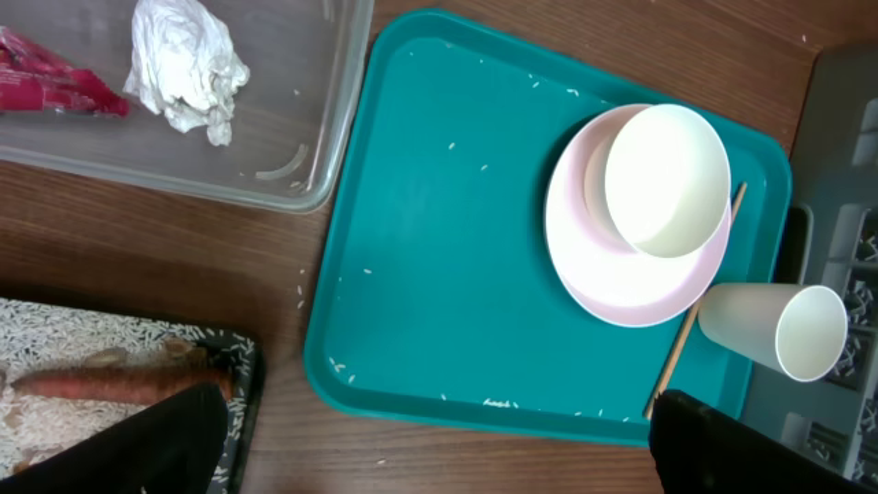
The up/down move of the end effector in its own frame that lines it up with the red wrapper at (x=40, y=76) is 50 mm up.
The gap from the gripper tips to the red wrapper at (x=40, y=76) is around 295 mm.
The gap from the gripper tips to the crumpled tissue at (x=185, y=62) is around 259 mm.
